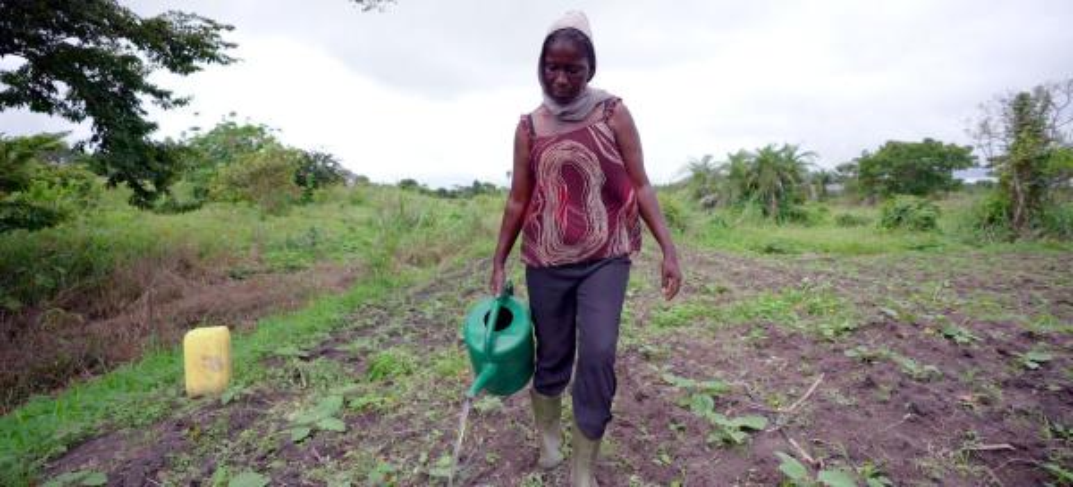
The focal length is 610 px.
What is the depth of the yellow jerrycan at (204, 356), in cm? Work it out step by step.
Edge pixels: (207, 326), (207, 395)
Real size ≈ 36.0 cm
Size in the image = 395 - 326 = 69 px
Depth = focal length × real size / size in the image = 610 × 36.0 / 69 = 318.3 cm
